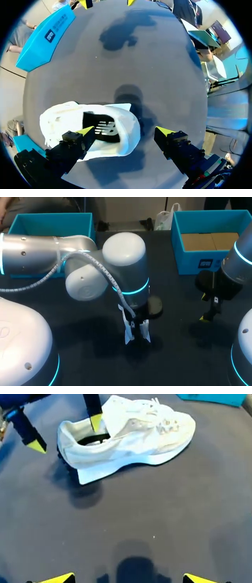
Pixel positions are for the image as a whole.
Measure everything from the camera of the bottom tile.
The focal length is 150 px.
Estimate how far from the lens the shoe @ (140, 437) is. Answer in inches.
9.3 in
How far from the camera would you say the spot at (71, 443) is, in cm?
21.5 cm
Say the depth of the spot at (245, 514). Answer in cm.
25.1 cm
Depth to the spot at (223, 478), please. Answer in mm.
288 mm
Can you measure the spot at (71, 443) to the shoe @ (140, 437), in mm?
108 mm
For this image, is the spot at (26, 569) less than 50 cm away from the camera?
yes
